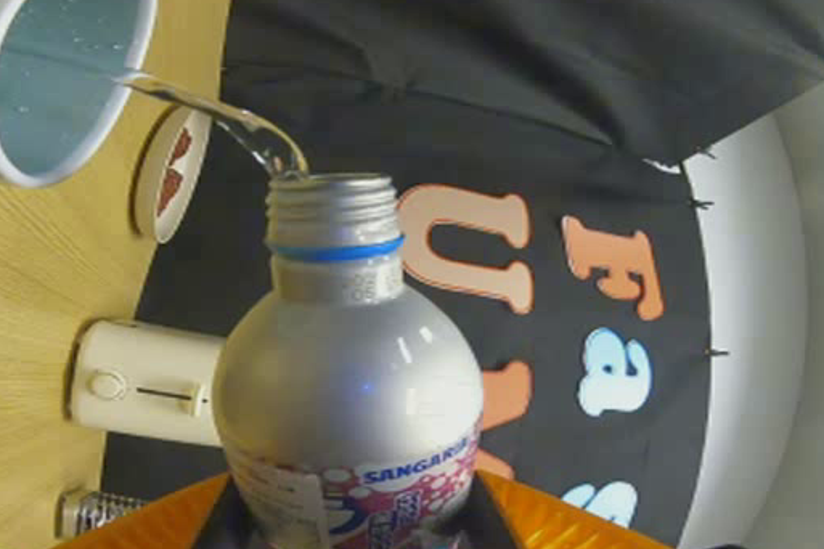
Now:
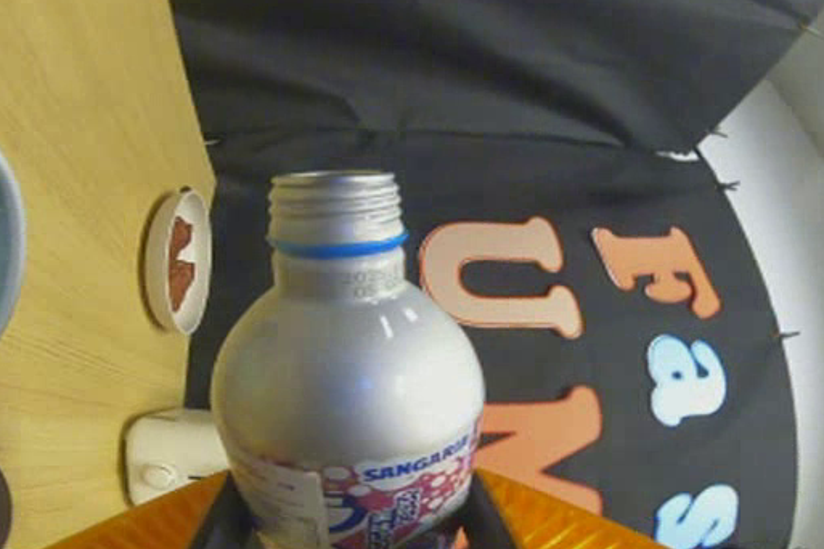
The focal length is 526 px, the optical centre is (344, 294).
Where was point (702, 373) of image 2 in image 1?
[631, 371]
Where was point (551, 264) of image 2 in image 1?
[517, 240]
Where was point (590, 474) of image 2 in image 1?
[507, 449]
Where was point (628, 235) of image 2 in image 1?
[595, 228]
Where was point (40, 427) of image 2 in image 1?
[9, 311]
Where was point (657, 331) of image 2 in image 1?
[600, 323]
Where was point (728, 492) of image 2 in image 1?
[629, 490]
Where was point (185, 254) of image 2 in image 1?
[178, 164]
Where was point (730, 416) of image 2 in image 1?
[647, 417]
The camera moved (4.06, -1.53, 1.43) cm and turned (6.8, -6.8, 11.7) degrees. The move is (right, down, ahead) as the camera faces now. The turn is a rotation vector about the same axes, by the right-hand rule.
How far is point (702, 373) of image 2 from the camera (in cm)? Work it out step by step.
In image 1: (631, 371)
Lens distortion: too large to triangulate
Depth ≈ 80.5 cm
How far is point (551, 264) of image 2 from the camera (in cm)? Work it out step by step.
In image 1: (517, 240)
Lens distortion: too large to triangulate
Depth ≈ 89.6 cm
